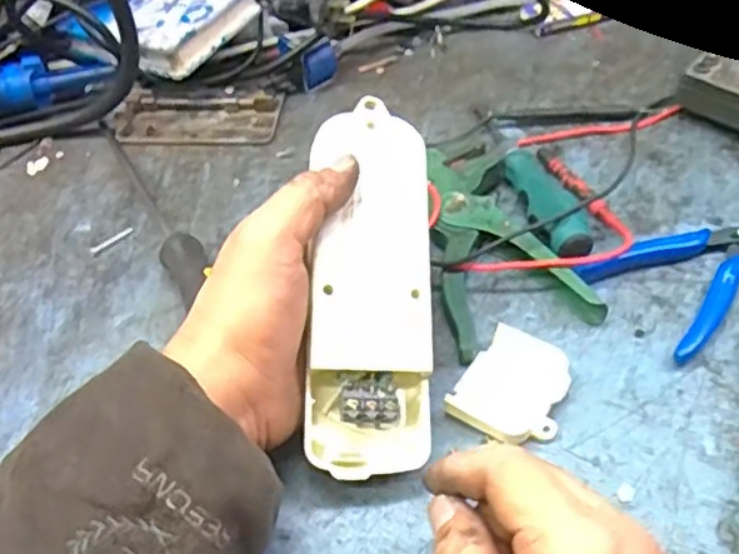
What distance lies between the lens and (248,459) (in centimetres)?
30.9

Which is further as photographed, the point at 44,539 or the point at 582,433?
the point at 582,433

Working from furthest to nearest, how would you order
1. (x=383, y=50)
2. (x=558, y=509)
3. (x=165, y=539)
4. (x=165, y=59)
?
1. (x=383, y=50)
2. (x=165, y=59)
3. (x=165, y=539)
4. (x=558, y=509)

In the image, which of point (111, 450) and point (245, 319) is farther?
point (245, 319)

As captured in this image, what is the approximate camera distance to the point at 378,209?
38.5cm

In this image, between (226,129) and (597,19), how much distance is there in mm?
331

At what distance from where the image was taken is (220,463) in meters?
0.303

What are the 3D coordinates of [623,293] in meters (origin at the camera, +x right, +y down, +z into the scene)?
(0.148, 0.009, 0.454)

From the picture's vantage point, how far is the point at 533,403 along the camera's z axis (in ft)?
1.306

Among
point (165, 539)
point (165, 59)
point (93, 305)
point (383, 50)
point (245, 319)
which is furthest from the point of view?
point (383, 50)

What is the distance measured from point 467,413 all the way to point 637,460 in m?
0.085

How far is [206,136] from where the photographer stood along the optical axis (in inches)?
23.27

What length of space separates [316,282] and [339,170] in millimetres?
54

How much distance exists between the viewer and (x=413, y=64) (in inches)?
25.44

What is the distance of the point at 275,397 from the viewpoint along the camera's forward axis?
347mm

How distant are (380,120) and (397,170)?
2.9 cm

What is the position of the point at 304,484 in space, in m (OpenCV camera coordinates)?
(-0.032, 0.101, 0.380)

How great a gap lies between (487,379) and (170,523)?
0.183 metres

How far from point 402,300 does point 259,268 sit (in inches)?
2.95

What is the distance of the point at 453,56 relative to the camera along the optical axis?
0.648 m

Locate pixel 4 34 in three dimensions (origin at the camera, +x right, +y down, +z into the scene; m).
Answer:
(-0.285, -0.189, 0.609)

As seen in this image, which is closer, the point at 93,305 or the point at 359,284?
the point at 359,284

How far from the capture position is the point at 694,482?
0.370m
